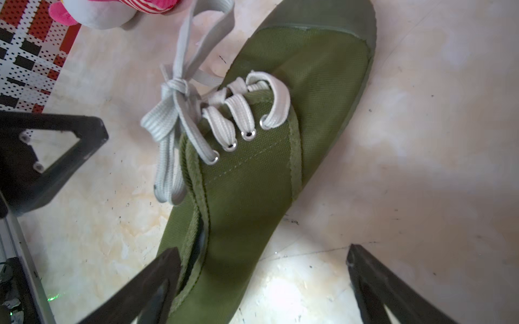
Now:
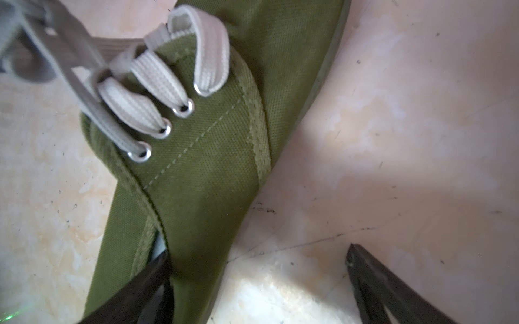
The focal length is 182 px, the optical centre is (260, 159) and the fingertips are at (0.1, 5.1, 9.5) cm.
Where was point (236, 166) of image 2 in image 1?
[276, 182]
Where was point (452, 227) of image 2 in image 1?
[442, 246]
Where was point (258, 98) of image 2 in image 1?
[299, 138]
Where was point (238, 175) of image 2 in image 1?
[277, 189]
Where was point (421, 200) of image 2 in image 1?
[417, 223]
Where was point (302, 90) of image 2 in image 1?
[329, 136]
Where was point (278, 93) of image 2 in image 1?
[312, 136]
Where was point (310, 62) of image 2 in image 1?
[337, 116]
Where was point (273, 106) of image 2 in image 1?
[308, 145]
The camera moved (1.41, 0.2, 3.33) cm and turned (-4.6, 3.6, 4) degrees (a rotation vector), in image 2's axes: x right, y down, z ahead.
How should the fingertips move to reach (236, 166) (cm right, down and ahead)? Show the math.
Same point in image 1: (276, 182)
Lens distortion: small
Corrected for the turn = (276, 182) rotated by (4.6, -3.6, -4) degrees = (265, 166)
Parallax in x = 265 − 236 = 29 px
Pixels from centre = 265 − 260 = 5 px
Depth = (focal length × move right − pixels from centre × move ahead) / parallax = (182 × 1.41 − 5 × 3.33) / 29 = (256.62 − 16.65) / 29 = 239.97 / 29 = 8.3 cm
Right of the camera = (x − centre x) × depth / focal length = (236 − 260) × 8.3 / 182 = -1.1 cm
Down from the camera = (y − centre y) × depth / focal length = (166 − 159) × 8.3 / 182 = 0.3 cm
Offset = (right, down, depth) − fingertips = (-1.1, 0.3, 8.3) − (0.1, 5.1, 9.5) = (-1.2, -4.8, -1.2) cm
Between the fingers? no
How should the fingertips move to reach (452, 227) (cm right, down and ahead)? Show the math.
Same point in image 1: (442, 246)
Lens distortion: small
Corrected for the turn = (442, 246) rotated by (4.6, -3.6, -4) degrees = (420, 213)
Parallax in x = 420 − 452 = -32 px
Pixels from centre = 420 − 260 = 160 px
Depth = (focal length × move right − pixels from centre × move ahead) / parallax = (182 × 1.41 − 160 × 3.33) / (-32) = (256.62 − 532.8) / (-32) = -276.18 / (-32) = 8.6 cm
Right of the camera ≈ 9.1 cm
Down from the camera ≈ 3.0 cm
Offset = (right, down, depth) − fingertips = (9.1, 3.0, 8.6) − (0.1, 5.1, 9.5) = (9.0, -2.1, -0.9) cm
Between the fingers? no
